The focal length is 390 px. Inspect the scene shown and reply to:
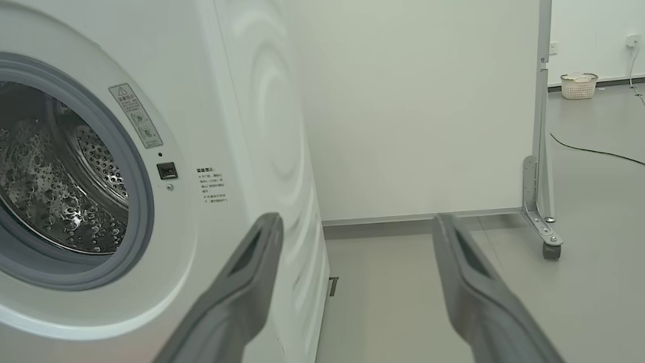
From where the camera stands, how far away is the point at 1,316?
593mm

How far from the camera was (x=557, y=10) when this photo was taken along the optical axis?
10.103ft

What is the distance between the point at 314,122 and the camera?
1110 millimetres

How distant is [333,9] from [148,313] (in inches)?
32.32

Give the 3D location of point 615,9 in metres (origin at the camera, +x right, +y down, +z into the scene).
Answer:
(2.341, -1.378, 3.006)

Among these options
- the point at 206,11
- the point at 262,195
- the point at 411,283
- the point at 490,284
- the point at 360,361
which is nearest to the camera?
the point at 490,284

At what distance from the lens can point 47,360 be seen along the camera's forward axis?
2.015ft

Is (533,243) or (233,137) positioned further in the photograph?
(533,243)

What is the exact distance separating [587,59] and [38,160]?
379.4 centimetres

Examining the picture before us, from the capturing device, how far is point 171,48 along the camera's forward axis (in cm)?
43.6

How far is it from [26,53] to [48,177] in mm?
306

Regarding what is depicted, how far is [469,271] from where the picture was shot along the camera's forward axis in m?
0.084

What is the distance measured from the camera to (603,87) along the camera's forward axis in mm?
3125

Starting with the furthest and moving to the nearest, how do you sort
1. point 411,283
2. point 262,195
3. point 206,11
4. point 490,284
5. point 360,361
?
point 411,283
point 360,361
point 262,195
point 206,11
point 490,284

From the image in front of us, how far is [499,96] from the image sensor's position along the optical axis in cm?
101.9

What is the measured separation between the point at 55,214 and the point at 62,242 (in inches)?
2.10

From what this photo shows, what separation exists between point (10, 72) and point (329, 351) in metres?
0.694

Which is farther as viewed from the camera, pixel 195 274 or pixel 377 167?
pixel 377 167

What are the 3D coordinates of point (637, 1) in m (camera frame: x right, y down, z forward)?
(2.491, -1.436, 2.957)

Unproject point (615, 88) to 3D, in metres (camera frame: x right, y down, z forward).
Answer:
(2.420, -0.772, 3.070)

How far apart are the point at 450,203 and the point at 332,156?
377 millimetres

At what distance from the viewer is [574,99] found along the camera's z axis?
2.858 meters

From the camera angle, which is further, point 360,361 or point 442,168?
point 442,168
